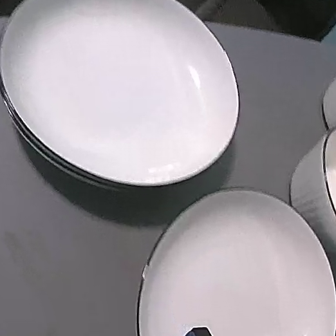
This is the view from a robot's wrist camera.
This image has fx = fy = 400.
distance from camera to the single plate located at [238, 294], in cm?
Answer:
about 26.9 centimetres
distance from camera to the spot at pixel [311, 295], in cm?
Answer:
about 28.2 centimetres
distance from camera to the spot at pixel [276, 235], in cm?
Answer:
about 28.5 centimetres
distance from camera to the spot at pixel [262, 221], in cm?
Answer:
about 28.2 centimetres
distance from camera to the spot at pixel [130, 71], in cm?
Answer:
about 29.2 centimetres
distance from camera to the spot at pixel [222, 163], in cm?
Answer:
about 31.0 centimetres
